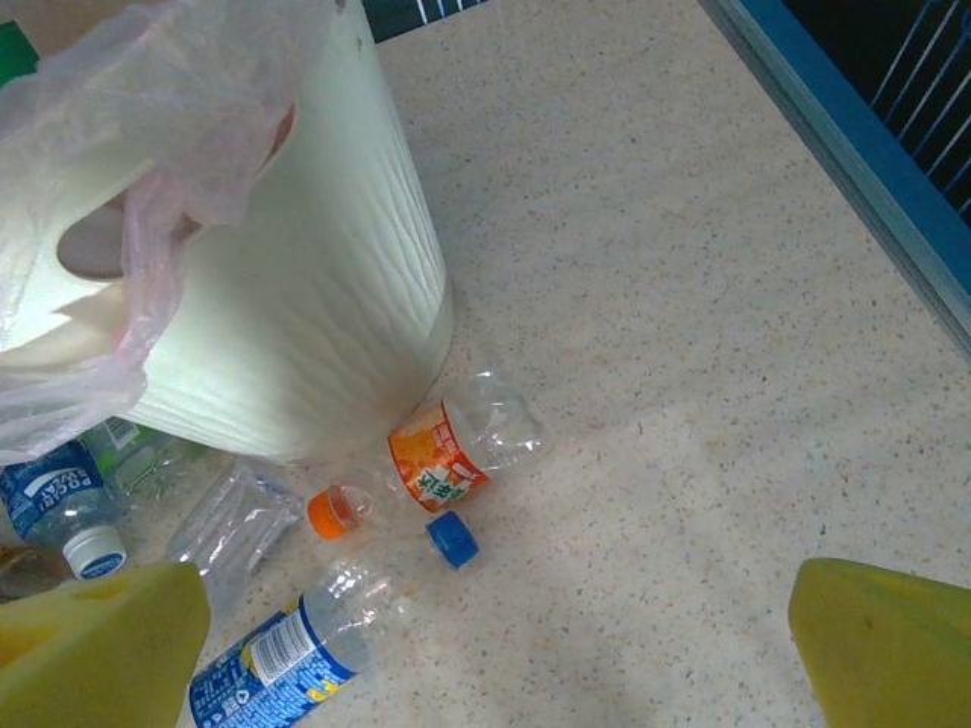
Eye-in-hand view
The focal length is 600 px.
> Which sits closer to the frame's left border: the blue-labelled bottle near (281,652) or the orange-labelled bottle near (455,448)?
the blue-labelled bottle
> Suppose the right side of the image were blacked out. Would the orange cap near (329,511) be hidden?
no
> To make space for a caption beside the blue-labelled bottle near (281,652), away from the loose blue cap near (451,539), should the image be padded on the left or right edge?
left
